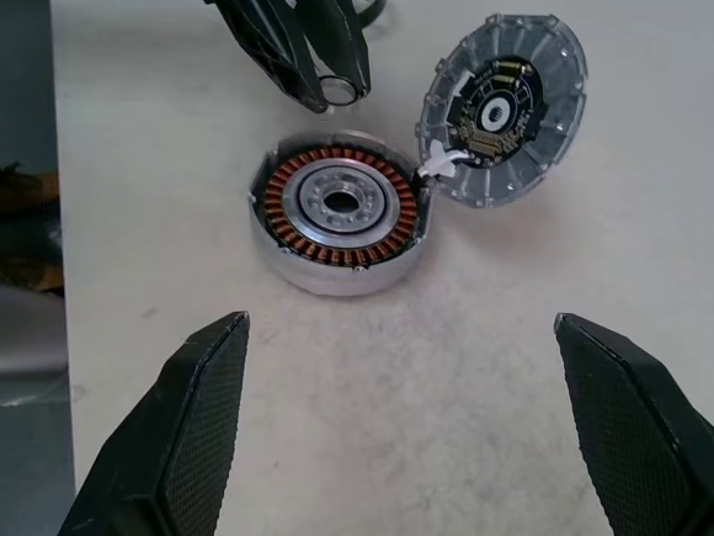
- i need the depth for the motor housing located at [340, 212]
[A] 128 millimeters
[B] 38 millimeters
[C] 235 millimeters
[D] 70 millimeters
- [C] 235 millimeters
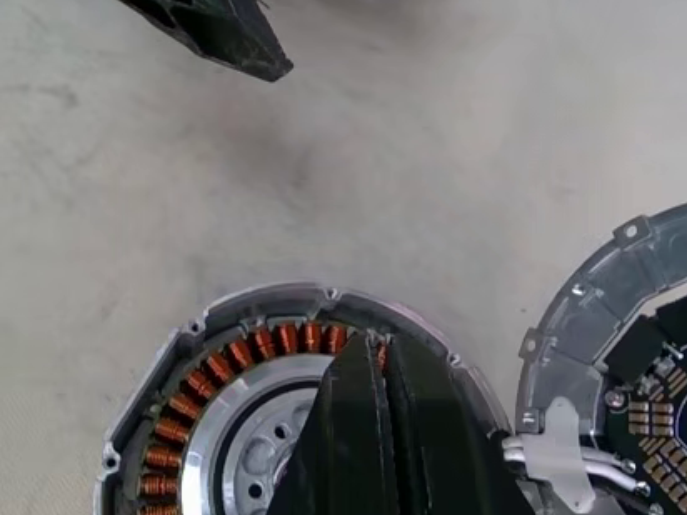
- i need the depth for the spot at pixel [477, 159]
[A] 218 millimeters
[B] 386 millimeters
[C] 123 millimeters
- [A] 218 millimeters
